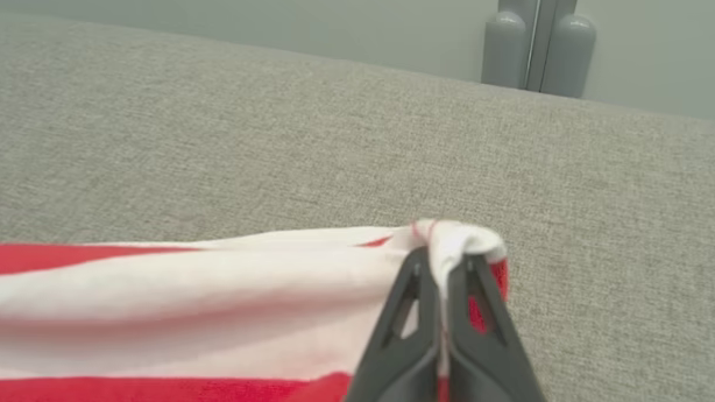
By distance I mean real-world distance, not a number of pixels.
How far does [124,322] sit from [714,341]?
0.165m

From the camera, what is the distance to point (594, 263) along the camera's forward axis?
178mm

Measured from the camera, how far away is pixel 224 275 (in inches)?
6.13

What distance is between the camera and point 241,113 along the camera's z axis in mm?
248

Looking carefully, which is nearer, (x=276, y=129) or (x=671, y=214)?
(x=671, y=214)

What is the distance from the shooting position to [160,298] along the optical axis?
15.6cm

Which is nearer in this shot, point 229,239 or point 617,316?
point 617,316

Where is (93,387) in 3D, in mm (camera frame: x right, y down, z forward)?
(-66, 47, 149)

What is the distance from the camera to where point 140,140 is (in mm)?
237

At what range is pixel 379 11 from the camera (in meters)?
0.554

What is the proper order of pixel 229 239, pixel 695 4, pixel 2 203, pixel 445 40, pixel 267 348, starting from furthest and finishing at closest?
pixel 445 40 → pixel 695 4 → pixel 2 203 → pixel 229 239 → pixel 267 348

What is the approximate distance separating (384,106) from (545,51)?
340 millimetres

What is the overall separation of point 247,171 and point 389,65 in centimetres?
40.3

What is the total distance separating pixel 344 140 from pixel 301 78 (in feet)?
0.167

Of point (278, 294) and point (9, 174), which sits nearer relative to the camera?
point (278, 294)

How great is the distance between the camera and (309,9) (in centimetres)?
58.0

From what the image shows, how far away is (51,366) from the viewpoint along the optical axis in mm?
156

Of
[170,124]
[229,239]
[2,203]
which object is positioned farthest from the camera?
[170,124]

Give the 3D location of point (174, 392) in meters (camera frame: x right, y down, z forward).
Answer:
(-0.045, 0.047, 0.145)

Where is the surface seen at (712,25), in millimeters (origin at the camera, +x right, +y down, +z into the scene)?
(299, -150, 455)

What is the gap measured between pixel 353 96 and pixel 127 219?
0.105 metres

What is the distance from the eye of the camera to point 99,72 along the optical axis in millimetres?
277

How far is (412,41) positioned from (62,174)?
40.5 cm
